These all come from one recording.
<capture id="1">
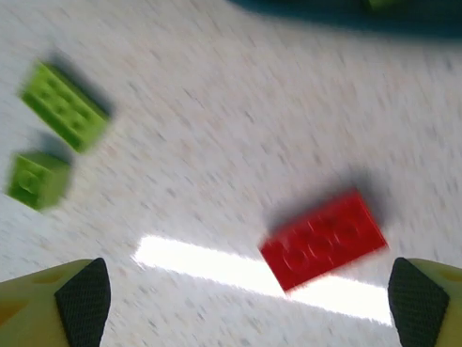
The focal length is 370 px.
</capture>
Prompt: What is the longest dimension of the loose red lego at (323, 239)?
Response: Approximately 6.4 cm.

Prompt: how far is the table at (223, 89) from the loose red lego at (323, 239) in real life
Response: Approximately 10.6 cm.

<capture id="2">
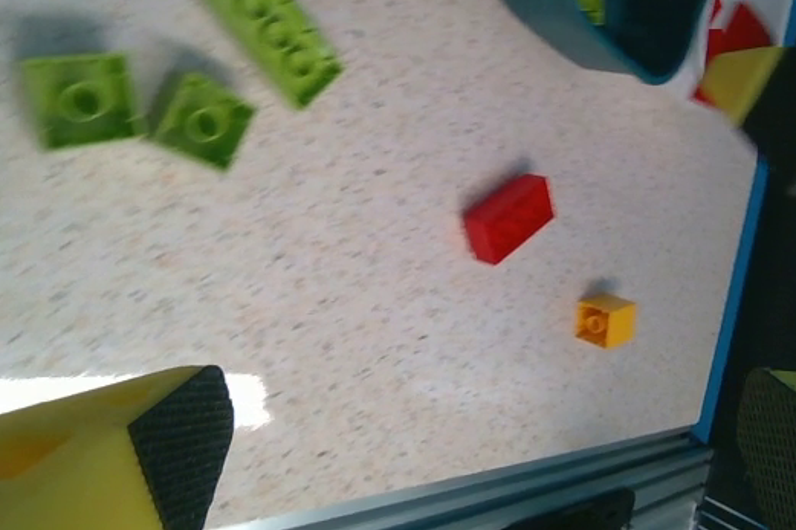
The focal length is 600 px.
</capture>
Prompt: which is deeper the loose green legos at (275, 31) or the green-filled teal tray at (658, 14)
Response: The green-filled teal tray.

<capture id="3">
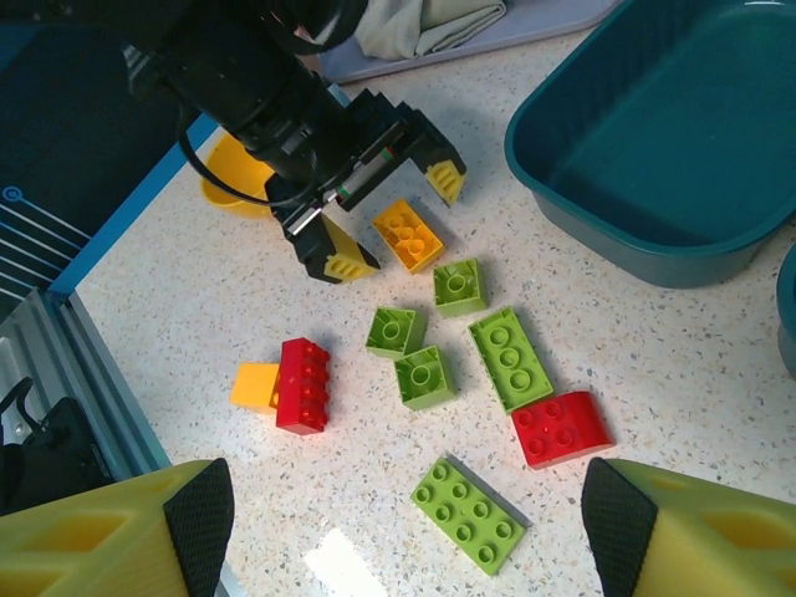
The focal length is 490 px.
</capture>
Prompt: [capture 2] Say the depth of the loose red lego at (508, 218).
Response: Approximately 37.5 cm.

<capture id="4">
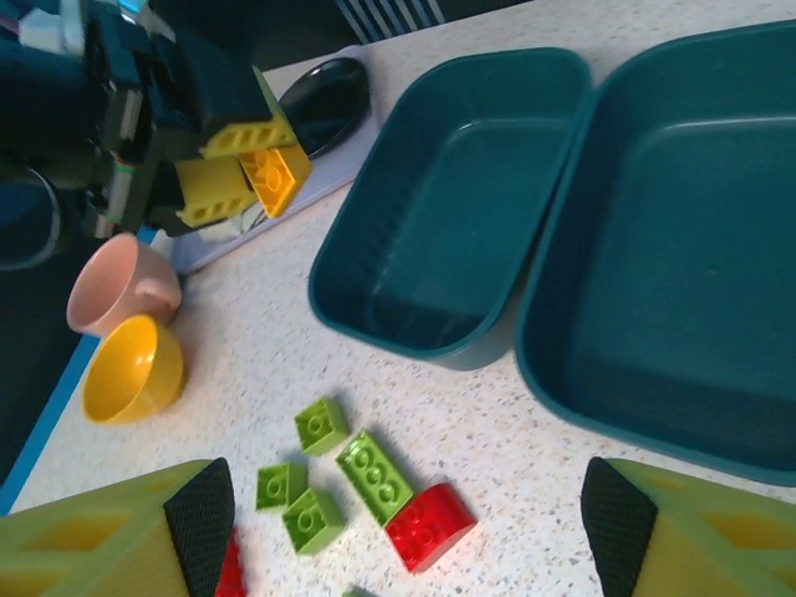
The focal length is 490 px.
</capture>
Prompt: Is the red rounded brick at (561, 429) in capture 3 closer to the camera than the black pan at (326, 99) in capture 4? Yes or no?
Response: Yes.

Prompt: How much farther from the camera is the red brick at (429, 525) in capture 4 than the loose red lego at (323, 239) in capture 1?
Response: 9.3 cm.

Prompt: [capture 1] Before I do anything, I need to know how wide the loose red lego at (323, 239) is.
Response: Approximately 3.8 cm.

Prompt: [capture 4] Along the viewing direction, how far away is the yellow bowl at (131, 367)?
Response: Approximately 51.5 cm.

